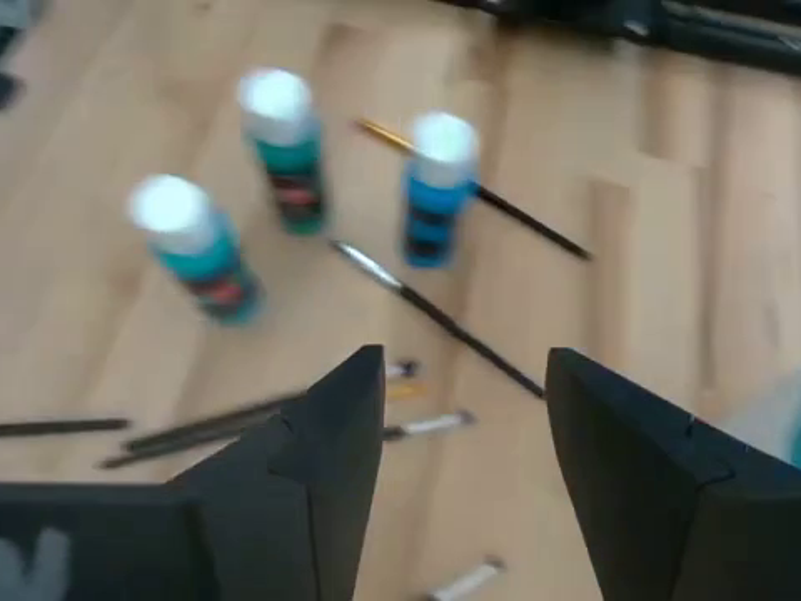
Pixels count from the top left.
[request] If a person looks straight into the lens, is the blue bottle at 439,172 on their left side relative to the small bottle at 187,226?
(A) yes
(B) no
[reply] A
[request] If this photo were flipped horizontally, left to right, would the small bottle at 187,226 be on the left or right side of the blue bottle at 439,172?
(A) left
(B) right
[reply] B
